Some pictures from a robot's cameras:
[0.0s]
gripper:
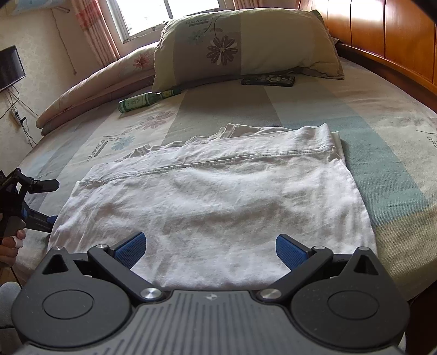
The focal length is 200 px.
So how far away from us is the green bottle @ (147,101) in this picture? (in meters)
About 0.656 metres.

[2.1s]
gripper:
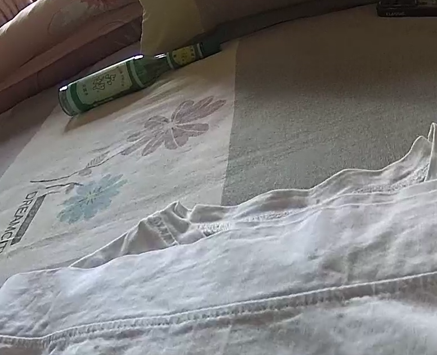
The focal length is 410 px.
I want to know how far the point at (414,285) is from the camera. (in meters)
About 0.159 metres from the camera.

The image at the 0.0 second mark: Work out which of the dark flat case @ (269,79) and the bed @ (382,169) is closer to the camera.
The bed is nearer the lens.

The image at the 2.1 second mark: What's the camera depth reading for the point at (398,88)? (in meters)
Approximately 0.313 metres.

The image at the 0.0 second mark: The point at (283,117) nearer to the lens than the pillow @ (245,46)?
Yes.

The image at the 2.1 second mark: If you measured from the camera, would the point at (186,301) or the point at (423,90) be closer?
It's the point at (186,301).

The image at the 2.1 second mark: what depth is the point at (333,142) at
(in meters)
The depth is 0.287 metres.

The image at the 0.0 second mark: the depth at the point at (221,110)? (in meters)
Roughly 0.462 metres from the viewpoint.

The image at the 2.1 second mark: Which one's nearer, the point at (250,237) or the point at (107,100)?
The nearer one is the point at (250,237).

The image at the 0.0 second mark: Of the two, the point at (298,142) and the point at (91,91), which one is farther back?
the point at (91,91)

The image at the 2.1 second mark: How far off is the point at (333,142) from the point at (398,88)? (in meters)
They're about 0.086 metres apart.

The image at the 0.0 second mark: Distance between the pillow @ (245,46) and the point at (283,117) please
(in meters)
Looks like 0.352 metres.

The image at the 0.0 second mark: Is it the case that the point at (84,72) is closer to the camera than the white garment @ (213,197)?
No.

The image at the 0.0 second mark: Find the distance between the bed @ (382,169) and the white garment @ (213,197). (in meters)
Around 0.247 metres, point to point.

